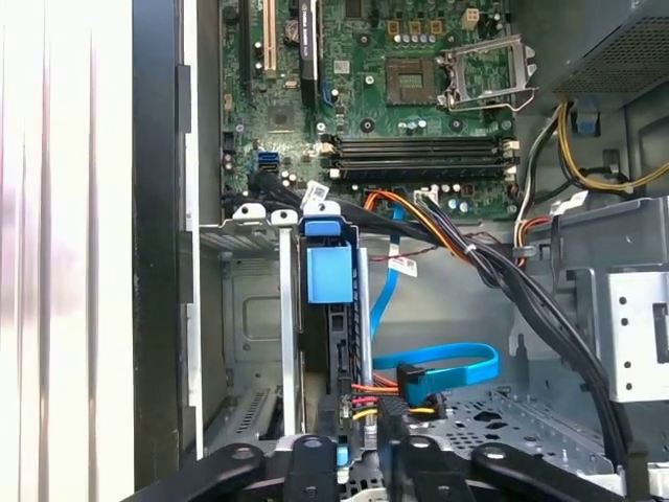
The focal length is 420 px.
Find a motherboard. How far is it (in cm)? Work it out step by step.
Pixel: (345, 93)
Edge pixels: (222, 109), (512, 109)
Span in pixels = 512 − 222 = 290 px
Physical span ≈ 24.2 cm
Depth = focal length × physical span / span in pixels = 420 × 24.2 / 290 = 35.0 cm
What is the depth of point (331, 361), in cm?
19.8
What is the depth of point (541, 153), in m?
0.35
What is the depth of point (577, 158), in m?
0.36
